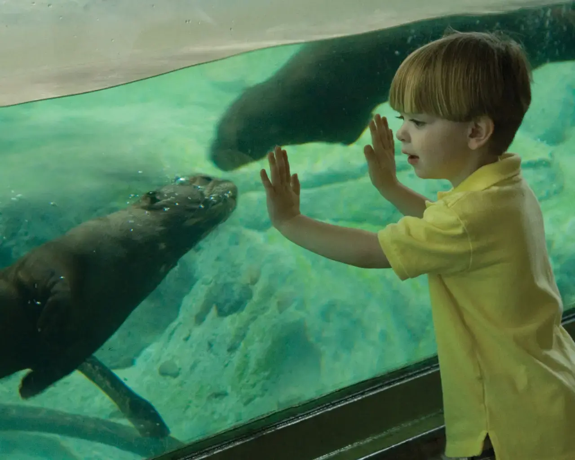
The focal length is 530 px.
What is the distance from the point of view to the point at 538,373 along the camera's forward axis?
98 centimetres

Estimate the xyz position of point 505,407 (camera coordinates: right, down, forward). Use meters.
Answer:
(0.40, 0.33, 0.99)

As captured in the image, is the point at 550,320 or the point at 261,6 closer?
the point at 550,320

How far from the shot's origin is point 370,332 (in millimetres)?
2086

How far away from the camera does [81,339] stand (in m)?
1.59

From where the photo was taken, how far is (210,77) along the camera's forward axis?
1.75m

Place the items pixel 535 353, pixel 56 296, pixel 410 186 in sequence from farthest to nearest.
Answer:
pixel 410 186, pixel 56 296, pixel 535 353

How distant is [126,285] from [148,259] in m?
0.10

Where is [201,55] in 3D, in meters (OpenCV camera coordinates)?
(-0.26, -0.53, 1.62)

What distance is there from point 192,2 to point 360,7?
659 mm

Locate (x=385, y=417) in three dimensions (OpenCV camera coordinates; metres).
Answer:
(0.30, 0.57, 1.63)

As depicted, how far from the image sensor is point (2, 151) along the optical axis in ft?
4.96

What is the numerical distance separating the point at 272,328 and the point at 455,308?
3.41 feet

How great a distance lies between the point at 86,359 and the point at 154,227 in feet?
1.48

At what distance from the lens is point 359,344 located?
2.03 m

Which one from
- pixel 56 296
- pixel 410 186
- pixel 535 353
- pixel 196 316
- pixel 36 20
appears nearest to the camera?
pixel 535 353

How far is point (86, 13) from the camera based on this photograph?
1.31 m

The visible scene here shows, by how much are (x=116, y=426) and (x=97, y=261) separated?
521 mm

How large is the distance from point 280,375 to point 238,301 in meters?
0.30

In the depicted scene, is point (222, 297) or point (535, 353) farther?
point (222, 297)

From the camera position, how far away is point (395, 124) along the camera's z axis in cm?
230

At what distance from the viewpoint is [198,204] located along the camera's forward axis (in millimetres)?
1819

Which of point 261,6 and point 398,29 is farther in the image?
point 398,29
